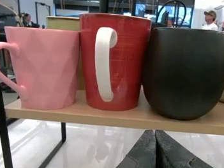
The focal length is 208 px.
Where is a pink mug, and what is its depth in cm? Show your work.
Pixel: (45, 66)
Opposite edges: (29, 108), (33, 28)
Span in the image = sqrt((33 - 29)**2 + (108 - 28)**2) = 80 px
Physical span ~ 10.3 cm
Distance = focal length * physical span / span in the image = 208 * 10.3 / 80 = 26.8 cm
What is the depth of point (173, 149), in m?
0.08
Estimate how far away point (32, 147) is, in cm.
45.8
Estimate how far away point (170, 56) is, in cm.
23.4
